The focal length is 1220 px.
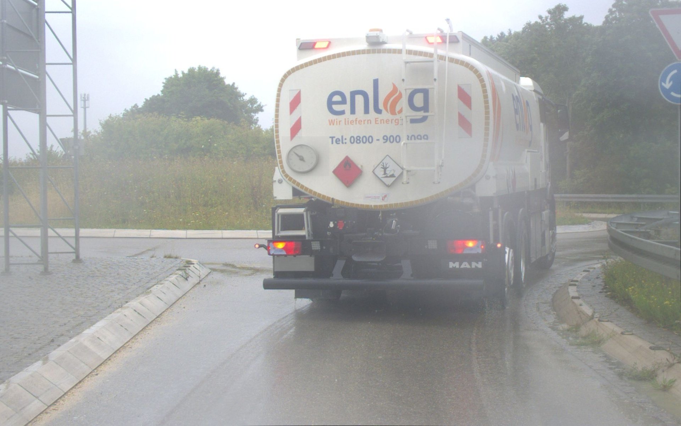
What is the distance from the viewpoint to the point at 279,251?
12.9 metres

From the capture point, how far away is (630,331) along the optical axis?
37.6 ft

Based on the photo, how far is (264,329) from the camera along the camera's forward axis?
12.7m

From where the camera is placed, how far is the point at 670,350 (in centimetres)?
1042

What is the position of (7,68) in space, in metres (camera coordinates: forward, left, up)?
(15.68, 4.26, 1.80)

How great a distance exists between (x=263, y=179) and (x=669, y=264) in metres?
4.40

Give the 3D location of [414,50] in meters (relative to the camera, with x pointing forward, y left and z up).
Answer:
(12.63, -0.79, 1.64)

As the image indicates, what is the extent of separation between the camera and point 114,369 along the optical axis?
9.68 m

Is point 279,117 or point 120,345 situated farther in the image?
point 279,117

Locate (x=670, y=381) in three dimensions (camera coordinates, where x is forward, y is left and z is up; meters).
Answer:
(9.28, -2.54, -1.31)

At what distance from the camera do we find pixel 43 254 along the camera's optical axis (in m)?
15.7

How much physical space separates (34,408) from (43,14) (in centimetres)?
1116

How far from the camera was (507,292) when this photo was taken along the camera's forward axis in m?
12.5

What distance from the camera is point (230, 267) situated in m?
12.9

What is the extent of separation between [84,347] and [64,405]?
1.67m

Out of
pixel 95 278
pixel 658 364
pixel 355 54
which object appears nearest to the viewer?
pixel 658 364

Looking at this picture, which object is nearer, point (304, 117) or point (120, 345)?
point (120, 345)

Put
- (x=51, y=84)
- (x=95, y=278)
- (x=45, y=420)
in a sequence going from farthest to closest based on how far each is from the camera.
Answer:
(x=51, y=84)
(x=95, y=278)
(x=45, y=420)

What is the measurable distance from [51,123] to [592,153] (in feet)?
23.7

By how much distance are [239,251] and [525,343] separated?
3147 mm

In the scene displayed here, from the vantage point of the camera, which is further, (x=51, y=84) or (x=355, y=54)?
(x=51, y=84)

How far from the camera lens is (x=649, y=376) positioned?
9.71 m

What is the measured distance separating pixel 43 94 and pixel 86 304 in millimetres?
3855
